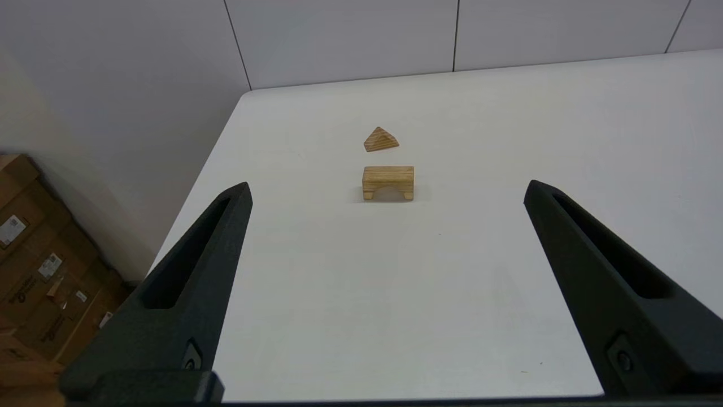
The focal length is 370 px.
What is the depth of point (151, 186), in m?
0.89
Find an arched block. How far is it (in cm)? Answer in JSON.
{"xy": [388, 183], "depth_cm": 42.4}
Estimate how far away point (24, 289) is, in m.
0.87
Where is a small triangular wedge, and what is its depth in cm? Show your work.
Position in the image: (380, 139)
Opposite edges: (364, 142), (392, 135)
Size in the image = sqrt((392 - 364)^2 + (142 - 135)^2) = 29 px
Actual size: about 4.2 cm
Depth = focal length * actual size / size in the image = 370 * 4.2 / 29 = 53.6 cm
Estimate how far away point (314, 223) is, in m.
0.42
